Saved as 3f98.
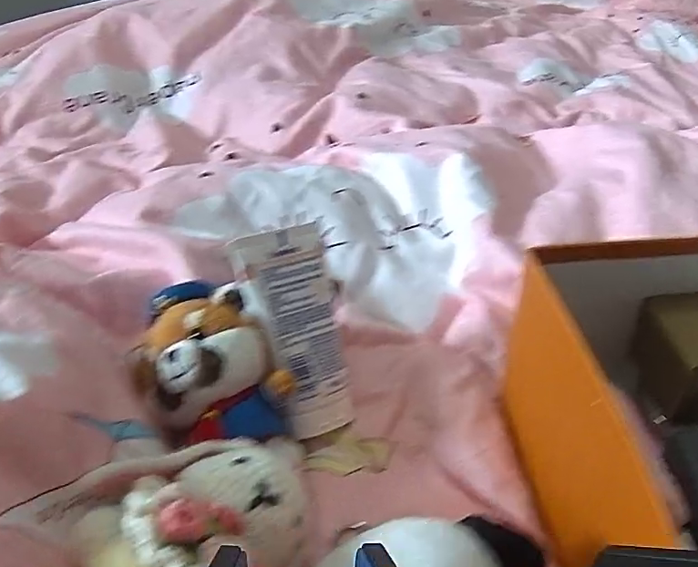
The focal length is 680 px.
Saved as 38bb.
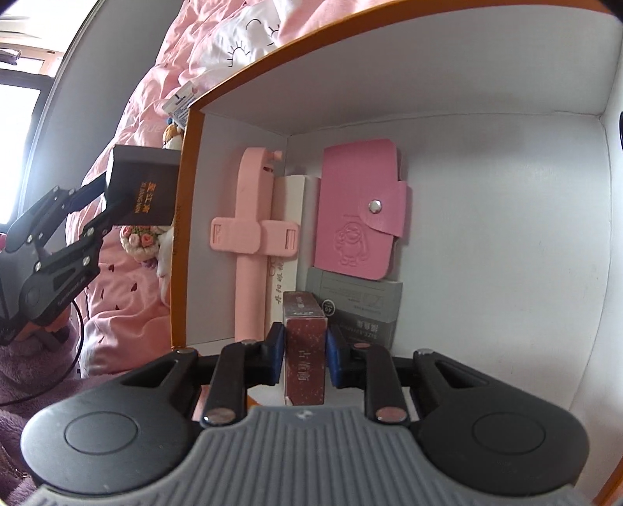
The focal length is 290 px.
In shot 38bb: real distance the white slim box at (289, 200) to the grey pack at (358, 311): 108 mm
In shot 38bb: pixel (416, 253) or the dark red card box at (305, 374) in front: the dark red card box at (305, 374)
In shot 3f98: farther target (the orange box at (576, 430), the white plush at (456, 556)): the orange box
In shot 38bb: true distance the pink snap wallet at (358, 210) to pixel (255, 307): 122 mm
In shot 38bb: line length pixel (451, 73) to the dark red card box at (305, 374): 178 mm
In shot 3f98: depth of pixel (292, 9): 848 mm
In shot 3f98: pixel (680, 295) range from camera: 363 mm
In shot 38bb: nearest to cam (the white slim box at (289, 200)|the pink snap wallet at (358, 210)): the pink snap wallet
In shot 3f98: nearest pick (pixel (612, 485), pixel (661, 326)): pixel (612, 485)
